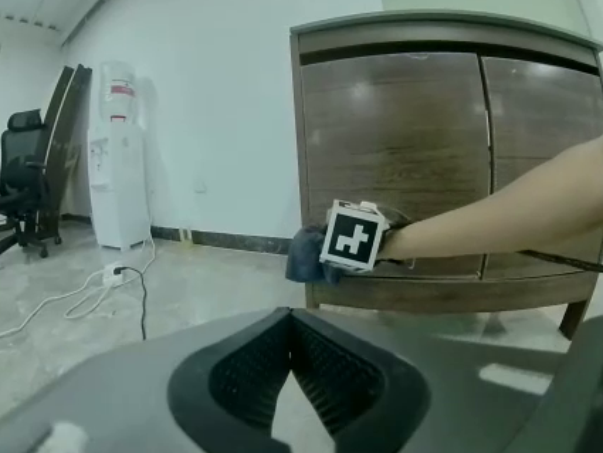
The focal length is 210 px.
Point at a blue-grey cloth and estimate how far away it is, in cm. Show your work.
Pixel: (302, 269)
Edge pixels: (313, 281), (317, 226)
Size in the image = √((317 − 313)² + (281 − 226)²) = 55 px
Actual size ≈ 11.1 cm
Depth = focal length × actual size ÷ size in the image = 210 × 11.1 ÷ 55 = 42.4 cm
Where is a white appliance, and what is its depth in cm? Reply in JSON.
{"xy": [114, 135], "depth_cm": 111.9}
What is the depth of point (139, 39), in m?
1.266
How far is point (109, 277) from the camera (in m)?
0.777
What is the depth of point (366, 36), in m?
0.343
